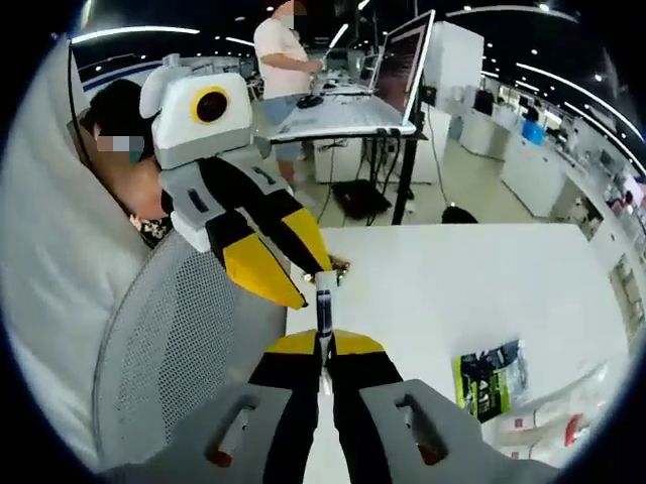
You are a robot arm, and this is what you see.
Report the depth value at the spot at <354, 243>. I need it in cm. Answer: 38.5 cm
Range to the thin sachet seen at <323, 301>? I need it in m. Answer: 0.116 m
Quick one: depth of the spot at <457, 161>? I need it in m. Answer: 2.403 m
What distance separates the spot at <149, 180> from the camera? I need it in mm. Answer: 135 mm
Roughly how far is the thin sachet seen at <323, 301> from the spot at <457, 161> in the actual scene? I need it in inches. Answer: 123.0 in
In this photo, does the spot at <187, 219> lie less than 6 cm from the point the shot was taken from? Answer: no
